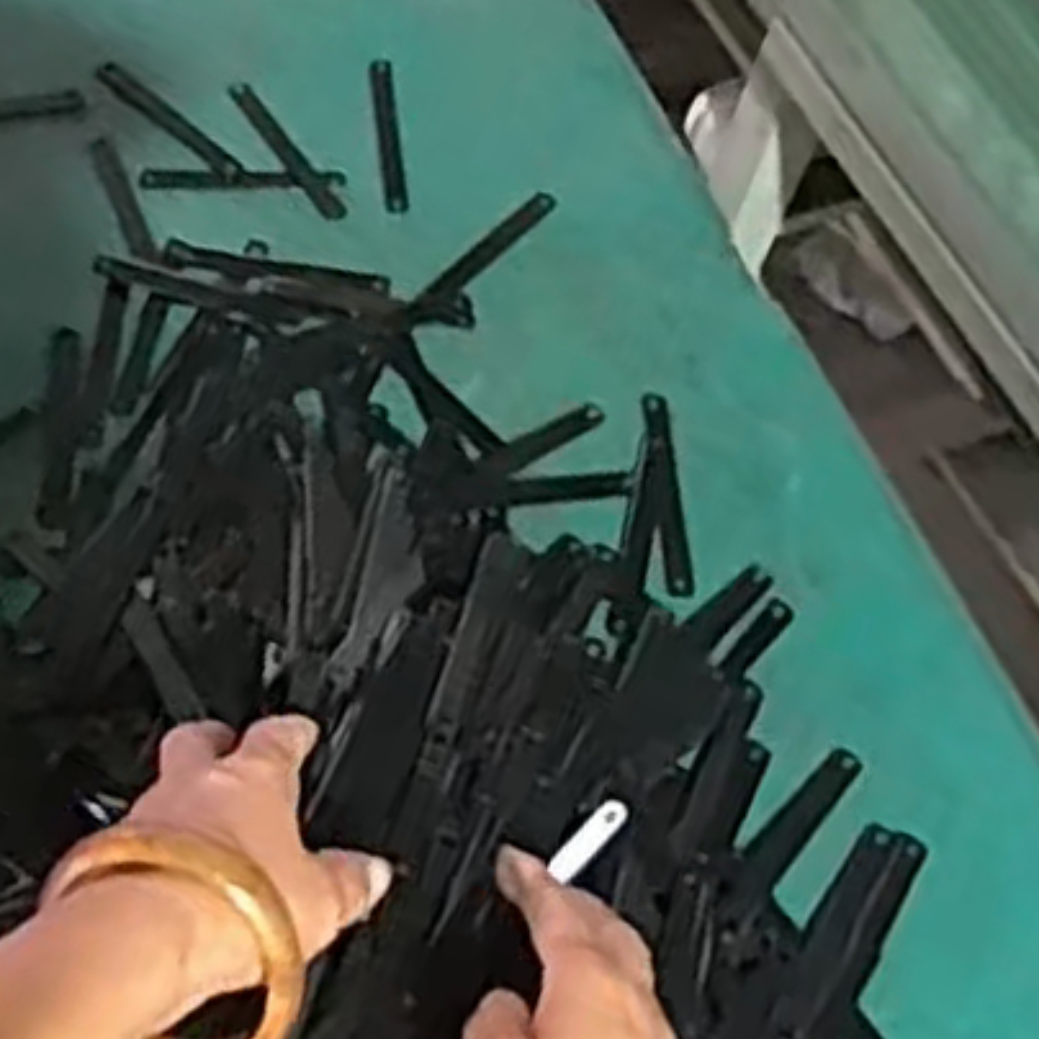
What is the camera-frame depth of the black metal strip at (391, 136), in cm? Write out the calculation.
Edge pixels: (378, 59), (397, 215)
Real span parallel to the image plane ~ 8.0 cm
Span in pixels = sqrt((397 - 378)**2 + (215 - 59)**2) = 157 px
Focal length ~ 1730 px
Depth = focal length * real span / span in pixels = 1730 * 8.0 / 157 = 88.2 cm
